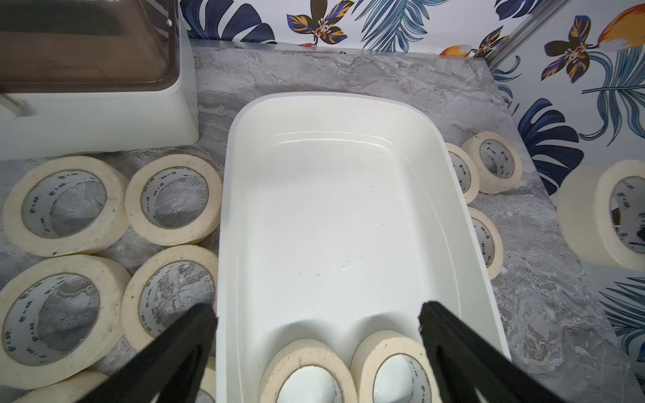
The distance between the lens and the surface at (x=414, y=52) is 0.568 m.
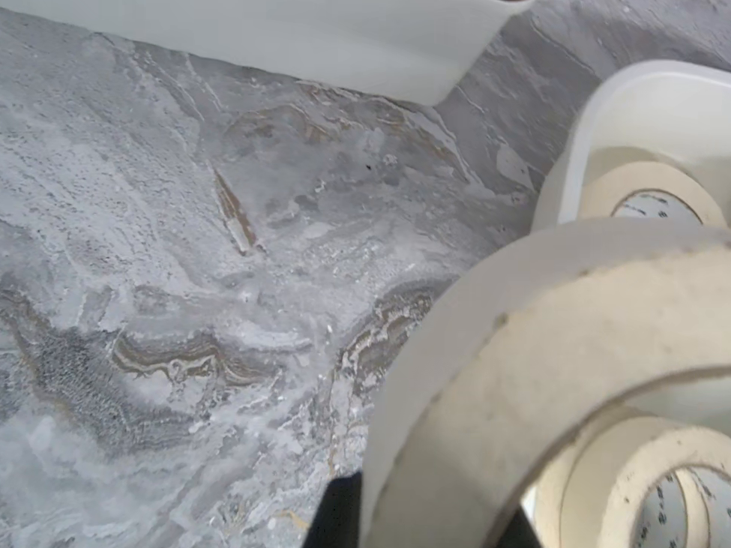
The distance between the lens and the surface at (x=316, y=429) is 0.298 m.
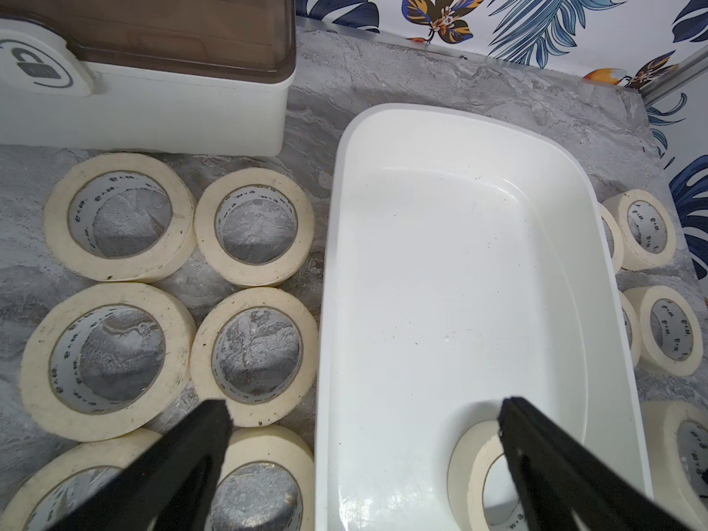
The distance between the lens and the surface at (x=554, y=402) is 0.371 m.
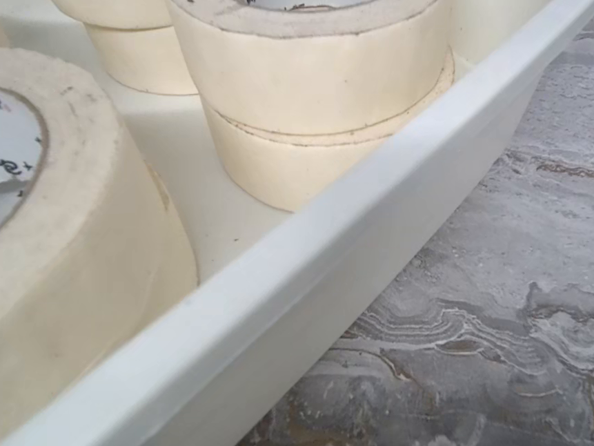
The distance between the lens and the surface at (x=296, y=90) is 0.158 m.
